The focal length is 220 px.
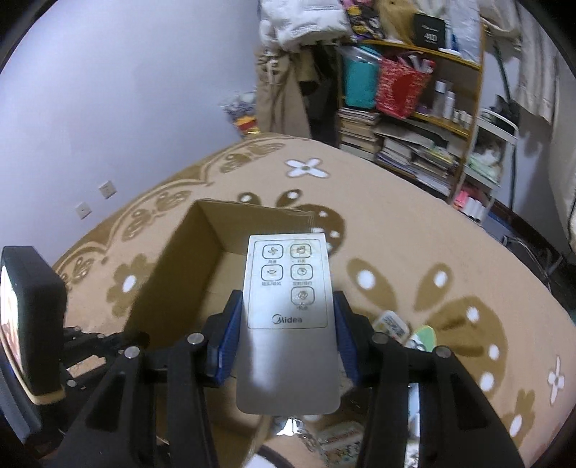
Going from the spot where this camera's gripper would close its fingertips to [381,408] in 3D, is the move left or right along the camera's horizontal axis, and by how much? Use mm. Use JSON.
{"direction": "right", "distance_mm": 26}

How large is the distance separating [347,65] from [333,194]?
81.1 cm

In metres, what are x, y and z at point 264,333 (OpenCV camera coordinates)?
(-0.011, 0.046, 0.101)

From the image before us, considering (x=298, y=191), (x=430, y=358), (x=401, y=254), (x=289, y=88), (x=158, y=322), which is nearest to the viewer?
(x=430, y=358)

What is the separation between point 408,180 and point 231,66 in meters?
1.196

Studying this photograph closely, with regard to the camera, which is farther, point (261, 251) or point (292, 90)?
point (292, 90)

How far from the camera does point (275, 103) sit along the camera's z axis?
3.409 ft

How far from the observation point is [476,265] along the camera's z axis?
265 mm

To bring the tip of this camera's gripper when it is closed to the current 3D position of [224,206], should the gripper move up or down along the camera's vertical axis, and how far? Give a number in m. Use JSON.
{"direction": "up", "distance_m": 0.073}

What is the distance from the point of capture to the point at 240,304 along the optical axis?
10.8 centimetres

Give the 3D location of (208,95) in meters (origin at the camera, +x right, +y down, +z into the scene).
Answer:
(-0.448, -0.830, 1.027)

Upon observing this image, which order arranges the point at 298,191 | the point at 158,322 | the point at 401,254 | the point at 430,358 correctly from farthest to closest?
the point at 298,191 > the point at 401,254 > the point at 158,322 > the point at 430,358

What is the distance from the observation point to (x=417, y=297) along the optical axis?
0.833ft

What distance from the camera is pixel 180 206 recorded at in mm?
430

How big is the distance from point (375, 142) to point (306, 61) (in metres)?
0.559

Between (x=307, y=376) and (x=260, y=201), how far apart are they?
0.342m

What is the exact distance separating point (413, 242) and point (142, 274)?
0.454 metres

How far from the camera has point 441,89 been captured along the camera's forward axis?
60.9 cm

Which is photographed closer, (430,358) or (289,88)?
(430,358)

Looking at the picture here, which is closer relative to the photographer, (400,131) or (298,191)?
(298,191)

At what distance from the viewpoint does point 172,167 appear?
114.6 centimetres

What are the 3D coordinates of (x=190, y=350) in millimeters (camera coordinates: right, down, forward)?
(-35, 41, 68)

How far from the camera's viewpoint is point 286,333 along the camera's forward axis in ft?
0.330

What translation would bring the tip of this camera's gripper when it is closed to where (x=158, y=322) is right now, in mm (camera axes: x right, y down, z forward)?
(-144, 56, 76)

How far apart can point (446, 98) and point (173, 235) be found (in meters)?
1.116

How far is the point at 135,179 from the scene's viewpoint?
40.54 inches

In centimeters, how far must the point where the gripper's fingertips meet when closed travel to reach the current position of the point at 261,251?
3.3
